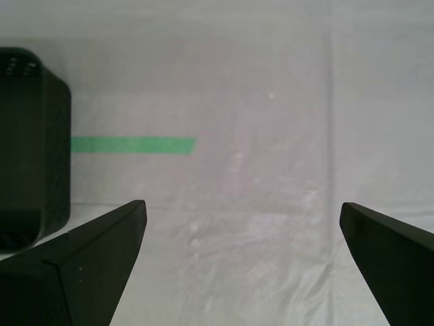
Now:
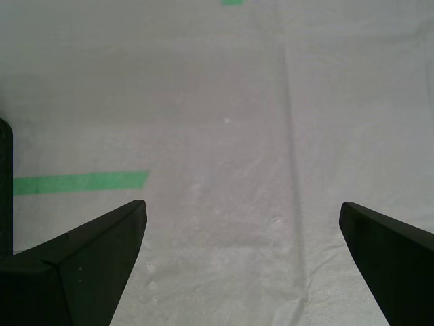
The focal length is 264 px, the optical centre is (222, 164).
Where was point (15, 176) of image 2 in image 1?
[73, 135]
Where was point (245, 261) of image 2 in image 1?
[280, 227]
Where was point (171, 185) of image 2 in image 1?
[216, 153]
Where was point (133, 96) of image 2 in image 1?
[185, 67]
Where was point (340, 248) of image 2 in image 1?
hidden
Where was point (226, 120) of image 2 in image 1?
[271, 96]
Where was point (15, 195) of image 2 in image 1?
[73, 153]
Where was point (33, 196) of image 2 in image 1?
[89, 154]
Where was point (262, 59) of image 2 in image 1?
[309, 39]
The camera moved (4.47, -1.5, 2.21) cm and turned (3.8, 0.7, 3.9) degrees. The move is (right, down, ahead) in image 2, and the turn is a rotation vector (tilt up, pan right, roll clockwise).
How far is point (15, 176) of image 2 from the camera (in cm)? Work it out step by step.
In image 1: (73, 135)
Lens distortion: small
Corrected for the turn = (73, 135) rotated by (-3.8, -0.7, -3.9) degrees = (68, 163)
Parallax in x = 68 - 15 = 53 px
Pixels from centre = 68 - 222 = -154 px
Depth = (focal length × move right - pixels from centre × move ahead) / parallax = (264 × 4.47 - (-154) × 2.21) / 53 = (1180.08 - (-340.34)) / 53 = 1520.42 / 53 = 28.7 cm
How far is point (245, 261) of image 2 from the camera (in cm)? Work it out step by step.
In image 1: (280, 227)
Lens distortion: small
Corrected for the turn = (280, 227) rotated by (-3.8, -0.7, -3.9) degrees = (282, 242)
Parallax in x = 282 - 245 = 37 px
Pixels from centre = 282 - 222 = 60 px
Depth = (focal length × move right - pixels from centre × move ahead) / parallax = (264 × 4.47 - 60 × 2.21) / 37 = (1180.08 - 132.6) / 37 = 1047.48 / 37 = 28.3 cm
